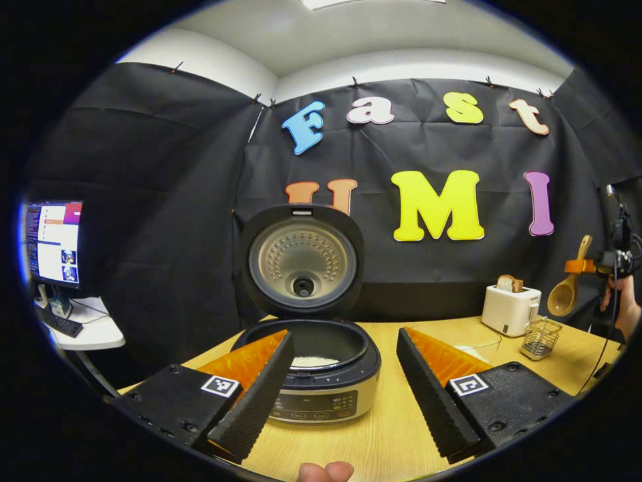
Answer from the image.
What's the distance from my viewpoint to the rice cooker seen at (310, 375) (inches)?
7.5 in.
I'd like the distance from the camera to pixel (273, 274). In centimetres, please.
36.8 cm.
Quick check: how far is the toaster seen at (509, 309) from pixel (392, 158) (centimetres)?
72.3 cm.
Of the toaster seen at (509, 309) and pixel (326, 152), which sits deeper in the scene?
Pixel (326, 152).
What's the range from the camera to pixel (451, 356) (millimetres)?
84 mm.
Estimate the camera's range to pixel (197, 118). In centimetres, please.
72.2 cm.
